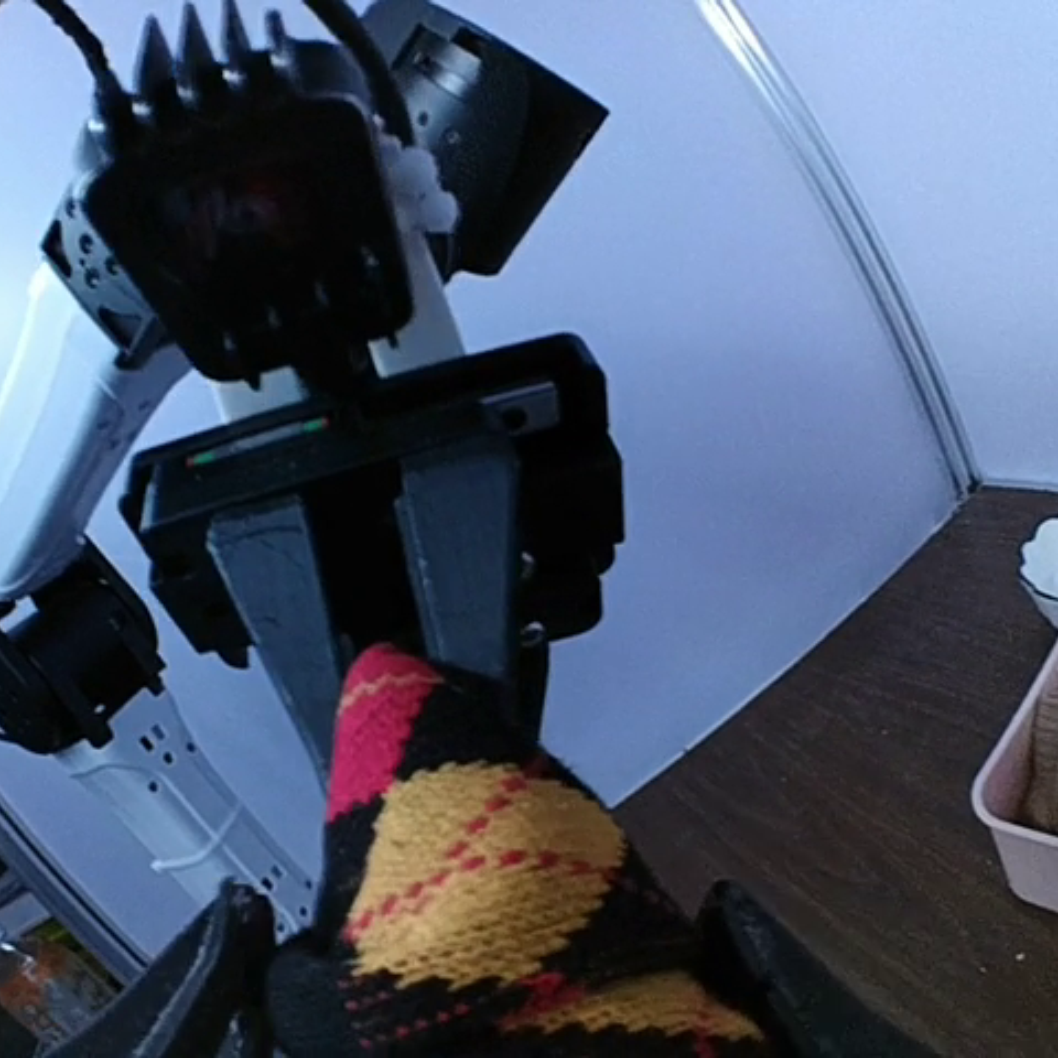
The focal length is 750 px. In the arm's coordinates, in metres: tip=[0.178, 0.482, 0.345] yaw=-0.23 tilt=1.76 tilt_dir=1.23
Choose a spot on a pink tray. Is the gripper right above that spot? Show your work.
Pink tray: at (1034, 869)
Where the gripper would land: (481, 924)
Offset right in the picture ≈ 0.160 m
Offset up in the picture ≈ 0.157 m
Picture right, in the arm's axes = (cos(yaw), sin(yaw)) = (cos(-0.23), sin(-0.23)) = (0.974, -0.228)
Picture up, in the arm's axes = (-sin(yaw), cos(yaw)) = (0.228, 0.974)
Move = offset right × picture right + offset up × picture up = 0.160 × (0.974, -0.228) + 0.157 × (0.228, 0.974) = (0.192, 0.116) m
Target = tip + move = (0.178, 0.482) + (0.192, 0.116) = (0.370, 0.598) m
Length of the move = √(0.192² + 0.116²) = 0.224 m
Lined up (within 0.02 m)? 0.224 ≥ 0.02, so no
